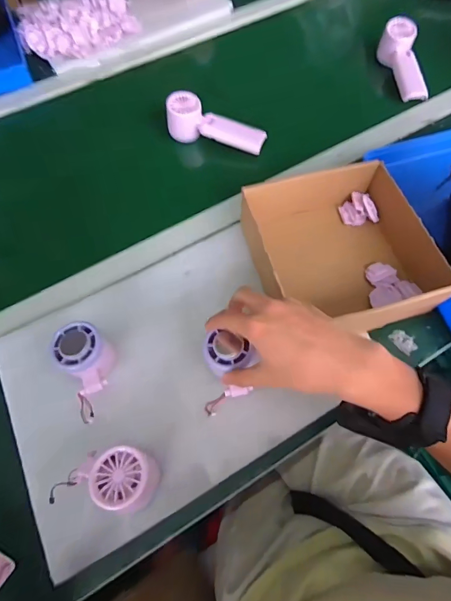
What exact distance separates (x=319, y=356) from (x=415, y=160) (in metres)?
0.354

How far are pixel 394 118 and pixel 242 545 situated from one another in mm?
718

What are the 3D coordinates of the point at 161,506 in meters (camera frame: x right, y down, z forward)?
(-0.063, 0.208, 0.378)

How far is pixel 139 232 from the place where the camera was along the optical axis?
0.797m

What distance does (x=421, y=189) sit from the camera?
496mm

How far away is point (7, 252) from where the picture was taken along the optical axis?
90.3cm

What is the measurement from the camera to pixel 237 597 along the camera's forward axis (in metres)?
0.448

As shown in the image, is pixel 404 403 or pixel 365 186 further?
pixel 365 186

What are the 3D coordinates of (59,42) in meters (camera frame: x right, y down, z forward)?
(-0.322, -0.503, 0.708)

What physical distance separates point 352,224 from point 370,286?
10.1 cm

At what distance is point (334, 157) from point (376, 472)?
1.534 feet

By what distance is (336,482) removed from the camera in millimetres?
470

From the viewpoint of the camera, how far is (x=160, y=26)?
744 millimetres

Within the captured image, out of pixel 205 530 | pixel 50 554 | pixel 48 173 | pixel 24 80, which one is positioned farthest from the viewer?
pixel 48 173

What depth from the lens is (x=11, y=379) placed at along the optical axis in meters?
0.446

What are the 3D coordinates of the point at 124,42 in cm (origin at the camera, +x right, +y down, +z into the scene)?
(-20.3, -52.3, 73.1)

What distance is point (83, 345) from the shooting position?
0.398 metres

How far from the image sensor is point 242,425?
395mm

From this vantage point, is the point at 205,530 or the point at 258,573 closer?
the point at 258,573

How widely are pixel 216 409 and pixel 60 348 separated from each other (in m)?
0.180

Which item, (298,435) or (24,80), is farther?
(24,80)

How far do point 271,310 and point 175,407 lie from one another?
0.176m

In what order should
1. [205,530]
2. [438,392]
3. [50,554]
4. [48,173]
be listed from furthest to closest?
[48,173], [205,530], [50,554], [438,392]
